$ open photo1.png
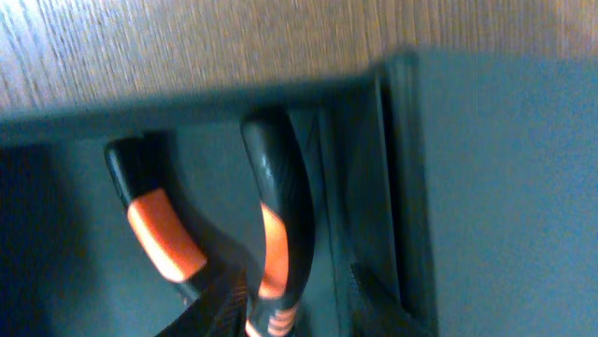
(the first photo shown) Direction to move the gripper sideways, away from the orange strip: right.
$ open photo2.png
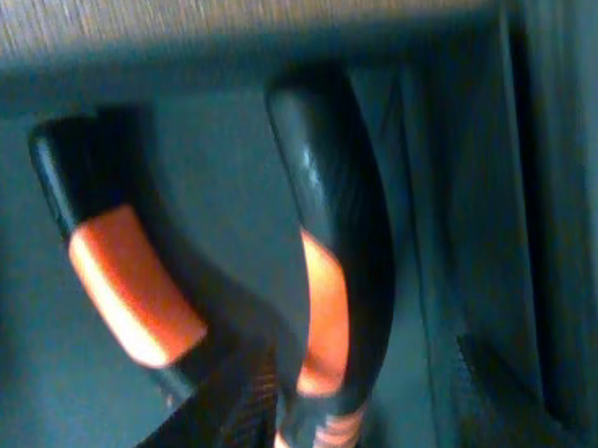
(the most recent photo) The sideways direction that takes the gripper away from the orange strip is right.
